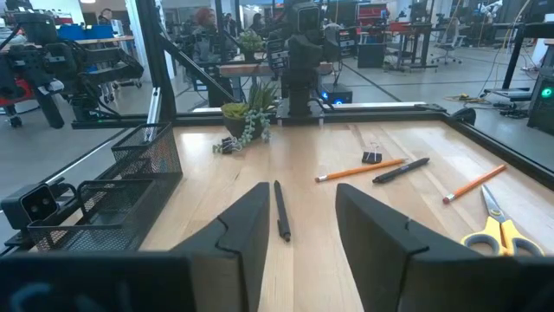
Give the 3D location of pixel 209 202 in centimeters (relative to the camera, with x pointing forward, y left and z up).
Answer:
(42.5, 10.3, -6.9)

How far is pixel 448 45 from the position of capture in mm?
4303

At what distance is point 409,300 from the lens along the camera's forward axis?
6.0 cm

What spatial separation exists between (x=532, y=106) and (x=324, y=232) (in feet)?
12.288

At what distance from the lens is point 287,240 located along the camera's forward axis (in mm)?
337

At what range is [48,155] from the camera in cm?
254.7

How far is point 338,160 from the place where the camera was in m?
0.534

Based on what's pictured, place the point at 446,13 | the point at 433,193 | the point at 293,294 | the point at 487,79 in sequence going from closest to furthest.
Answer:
the point at 293,294
the point at 433,193
the point at 487,79
the point at 446,13

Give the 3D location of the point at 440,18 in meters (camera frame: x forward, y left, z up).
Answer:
(4.234, -2.469, 2.083)

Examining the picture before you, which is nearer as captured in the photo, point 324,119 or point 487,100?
point 324,119

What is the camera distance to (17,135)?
10.259 feet

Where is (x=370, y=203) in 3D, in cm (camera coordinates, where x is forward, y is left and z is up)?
(8.8, -2.9, -1.5)

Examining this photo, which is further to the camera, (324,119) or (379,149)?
(324,119)

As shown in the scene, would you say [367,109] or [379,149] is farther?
[367,109]

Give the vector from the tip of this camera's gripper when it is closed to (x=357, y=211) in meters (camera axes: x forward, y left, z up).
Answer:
(-0.024, -0.014, 0.002)

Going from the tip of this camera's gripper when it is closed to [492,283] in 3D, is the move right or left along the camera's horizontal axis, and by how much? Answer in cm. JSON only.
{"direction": "right", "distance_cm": 2.1}

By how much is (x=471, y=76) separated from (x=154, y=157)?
4.788 meters

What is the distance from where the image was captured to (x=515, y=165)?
47.6cm

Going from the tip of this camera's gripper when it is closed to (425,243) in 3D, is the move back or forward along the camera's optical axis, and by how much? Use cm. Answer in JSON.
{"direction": "back", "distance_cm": 4.5}

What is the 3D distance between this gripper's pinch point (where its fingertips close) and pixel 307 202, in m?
0.310

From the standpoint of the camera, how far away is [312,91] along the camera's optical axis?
73.3 centimetres

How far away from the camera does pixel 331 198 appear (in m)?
0.420

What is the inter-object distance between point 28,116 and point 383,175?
502.2 cm

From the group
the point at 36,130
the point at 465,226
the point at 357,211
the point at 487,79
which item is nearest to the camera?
the point at 357,211

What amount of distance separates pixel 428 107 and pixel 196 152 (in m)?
0.613

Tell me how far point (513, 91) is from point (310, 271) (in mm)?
4367

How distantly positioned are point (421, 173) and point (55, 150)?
3204 millimetres
